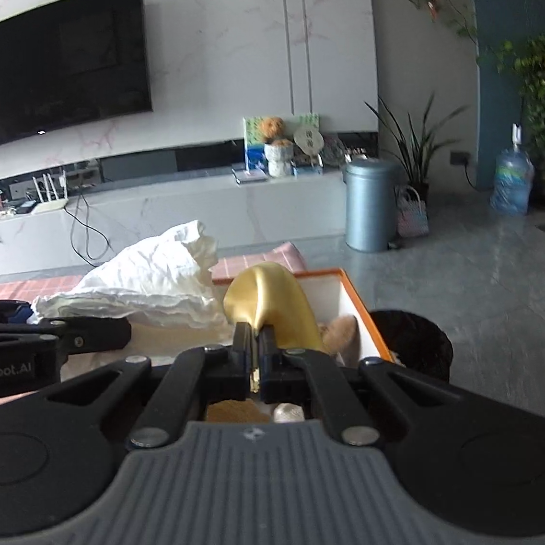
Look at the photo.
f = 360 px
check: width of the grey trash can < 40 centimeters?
yes

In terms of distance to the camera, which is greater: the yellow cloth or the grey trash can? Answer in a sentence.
The grey trash can sits farther back.

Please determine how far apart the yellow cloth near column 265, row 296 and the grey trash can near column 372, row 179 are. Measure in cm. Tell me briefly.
About 139.6 centimeters, straight-line.

